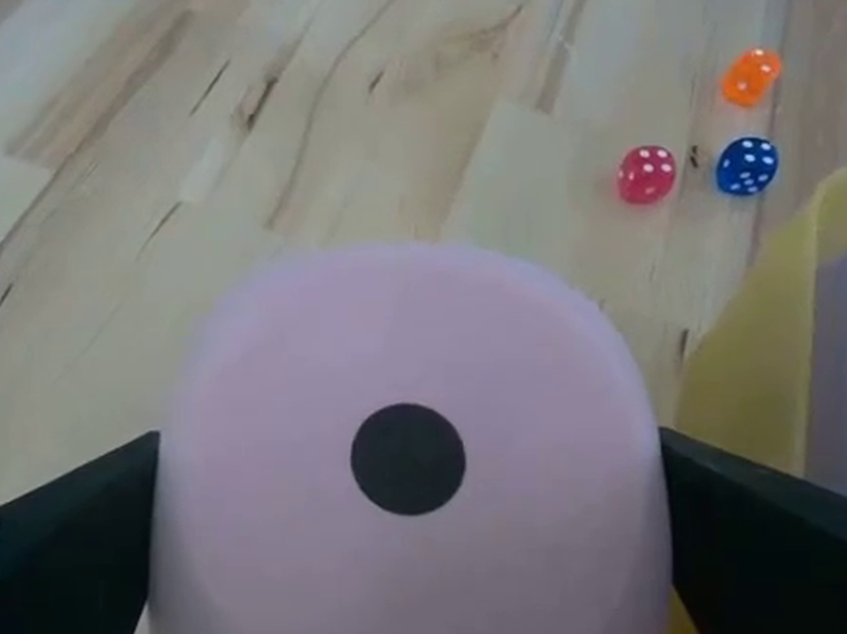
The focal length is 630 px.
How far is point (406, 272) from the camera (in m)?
0.101
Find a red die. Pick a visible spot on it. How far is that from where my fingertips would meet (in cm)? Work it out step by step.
Where the fingertips would meet: at (412, 455), depth ≈ 11.0 cm
Red die: at (650, 167), depth ≈ 20.5 cm
Ahead = object depth − fingertip depth = 20.5 − 11.0 = 9.5 cm
Right of the fingertips ≈ 8.7 cm
Down from the fingertips ≈ -7.7 cm
Straight-line distance = √(ahead² + right² + down²) = √(9.5² + 8.7² + (-7.7)²) = 15.0 cm
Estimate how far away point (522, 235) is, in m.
0.207
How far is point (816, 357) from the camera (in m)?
0.124
